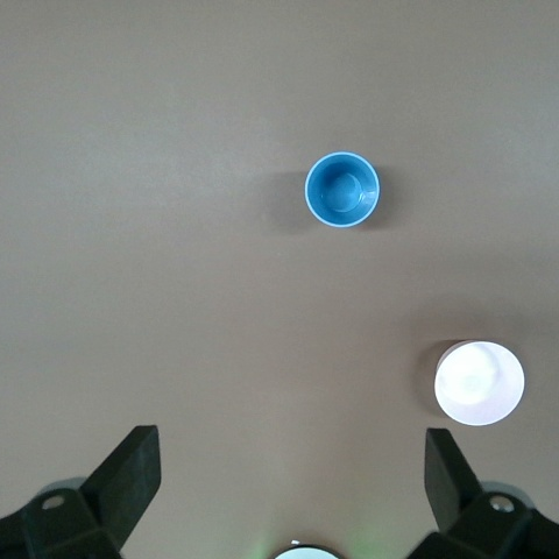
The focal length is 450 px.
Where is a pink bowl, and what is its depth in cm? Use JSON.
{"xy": [480, 382], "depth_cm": 63.3}
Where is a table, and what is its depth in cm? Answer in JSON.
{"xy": [290, 476], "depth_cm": 67.4}
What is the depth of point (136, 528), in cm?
69.9
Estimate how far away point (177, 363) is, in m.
0.649
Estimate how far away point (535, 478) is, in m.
0.661
